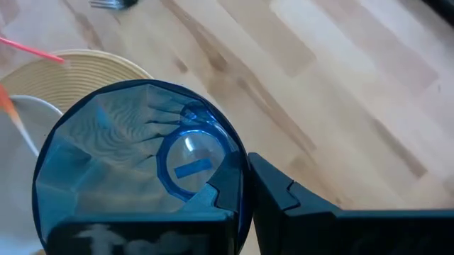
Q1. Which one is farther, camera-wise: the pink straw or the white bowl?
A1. The pink straw.

